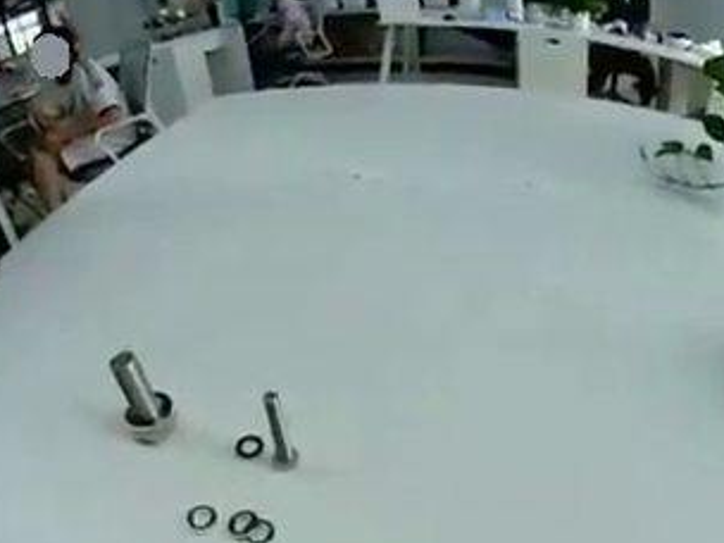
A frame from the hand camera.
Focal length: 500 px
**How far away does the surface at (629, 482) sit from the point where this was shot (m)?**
~0.27 m.

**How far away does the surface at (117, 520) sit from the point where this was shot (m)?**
~0.26 m.

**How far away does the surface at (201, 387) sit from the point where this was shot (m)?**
~0.36 m.

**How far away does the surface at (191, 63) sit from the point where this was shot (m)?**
~3.70 m.

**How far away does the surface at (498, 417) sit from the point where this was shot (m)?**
~0.32 m.

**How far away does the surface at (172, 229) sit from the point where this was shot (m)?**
~0.60 m.

